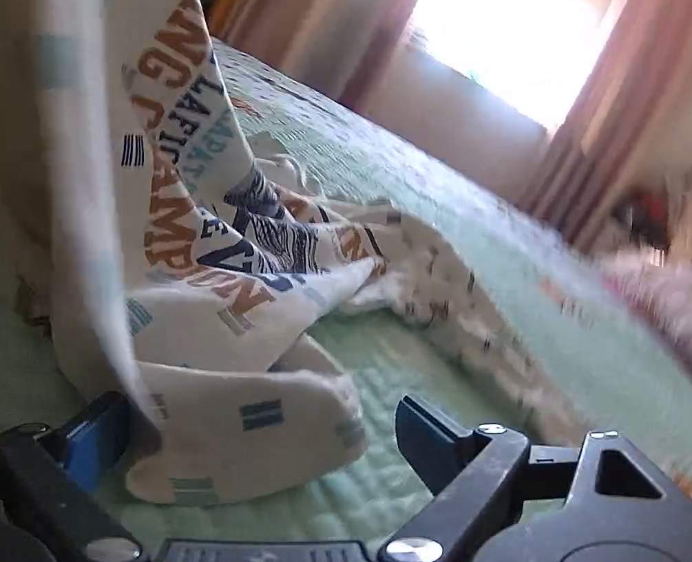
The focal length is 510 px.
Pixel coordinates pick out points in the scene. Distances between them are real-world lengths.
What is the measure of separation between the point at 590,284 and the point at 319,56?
170.4cm

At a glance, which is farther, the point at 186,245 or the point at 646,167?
the point at 646,167

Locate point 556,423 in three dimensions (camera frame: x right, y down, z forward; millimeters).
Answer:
(131, 86, 290)

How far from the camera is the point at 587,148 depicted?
86.31 inches

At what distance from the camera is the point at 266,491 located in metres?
0.132

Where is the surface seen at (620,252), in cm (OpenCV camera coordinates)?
(121.6, -12.3, 204.2)

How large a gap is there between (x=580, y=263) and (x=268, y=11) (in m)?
1.760

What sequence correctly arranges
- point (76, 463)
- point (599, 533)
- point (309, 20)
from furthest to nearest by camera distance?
point (309, 20)
point (76, 463)
point (599, 533)

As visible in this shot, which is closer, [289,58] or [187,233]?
[187,233]

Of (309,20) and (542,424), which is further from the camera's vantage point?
(309,20)

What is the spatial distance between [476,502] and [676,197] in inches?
101.59

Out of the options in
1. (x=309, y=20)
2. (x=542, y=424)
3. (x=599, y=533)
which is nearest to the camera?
(x=599, y=533)

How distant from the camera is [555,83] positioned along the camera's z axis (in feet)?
7.796

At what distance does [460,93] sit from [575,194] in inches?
28.34

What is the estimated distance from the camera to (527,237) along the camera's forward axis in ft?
3.715

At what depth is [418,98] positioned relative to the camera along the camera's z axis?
2.333 metres

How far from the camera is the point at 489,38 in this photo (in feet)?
7.779

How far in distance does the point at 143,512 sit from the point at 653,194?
2532mm

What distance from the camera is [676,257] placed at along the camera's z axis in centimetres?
200.3

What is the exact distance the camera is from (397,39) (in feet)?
7.153

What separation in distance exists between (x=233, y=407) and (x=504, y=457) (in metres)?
0.071

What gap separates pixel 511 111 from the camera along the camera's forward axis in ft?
7.555

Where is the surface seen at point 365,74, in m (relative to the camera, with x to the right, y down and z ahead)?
(0.111, -0.950, 2.259)
